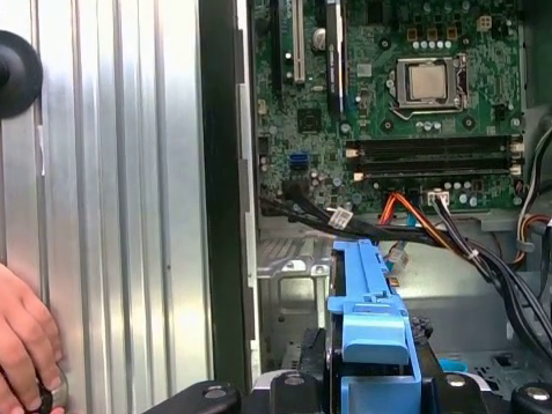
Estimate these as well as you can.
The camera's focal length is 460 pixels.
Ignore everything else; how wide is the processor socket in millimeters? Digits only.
55

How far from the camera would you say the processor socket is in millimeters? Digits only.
414

